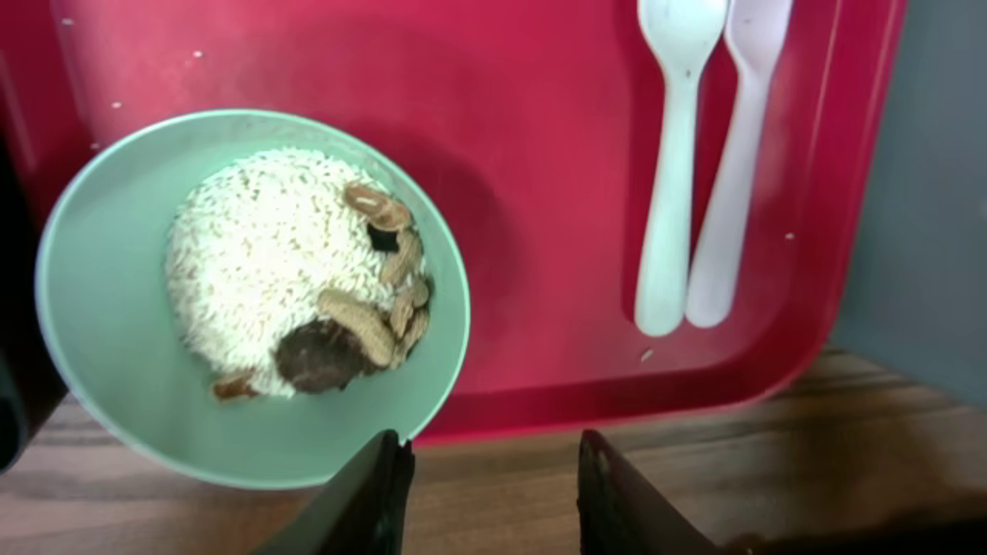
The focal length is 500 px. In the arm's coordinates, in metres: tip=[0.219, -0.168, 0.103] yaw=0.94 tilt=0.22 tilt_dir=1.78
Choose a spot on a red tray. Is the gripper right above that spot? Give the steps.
Red tray: pixel (498, 91)
Spot straight below the gripper: (460, 322)
Error right in the image: about 0.018 m
Error up in the image: about 0.072 m
Image right, in the arm's axes = (cos(yaw), sin(yaw)) = (cos(0.94), sin(0.94)) = (0.590, 0.808)
Image up, in the arm's axes = (-sin(yaw), cos(yaw)) = (-0.808, 0.590)
Move = error right * image right + error up * image up = 0.018 * (0.590, 0.808) + 0.072 * (-0.808, 0.590) = (-0.048, 0.057) m
Target = tip + move = (0.219, -0.168) + (-0.048, 0.057) = (0.171, -0.111) m
Length of the move = sqrt((-0.048)^2 + 0.057^2) = 0.075 m
Lined up (within 0.02 m)? 0.075 >= 0.02, so no
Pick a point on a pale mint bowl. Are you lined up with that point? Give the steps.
Pale mint bowl: pixel (266, 444)
Spot straight below the gripper: (460, 322)
Error right in the image: about -0.069 m
Error up in the image: about -0.049 m
Image right, in the arm's axes = (cos(yaw), sin(yaw)) = (cos(0.94), sin(0.94)) = (0.590, 0.808)
Image up, in the arm's axes = (-sin(yaw), cos(yaw)) = (-0.808, 0.590)
Move = error right * image right + error up * image up = -0.069 * (0.590, 0.808) + (-0.049) * (-0.808, 0.590) = (-0.001, -0.085) m
Target = tip + move = (0.219, -0.168) + (-0.001, -0.085) = (0.218, -0.253) m
Length of the move = sqrt((-0.001)^2 + (-0.085)^2) = 0.085 m
Lined up (within 0.02 m)? 0.085 >= 0.02, so no
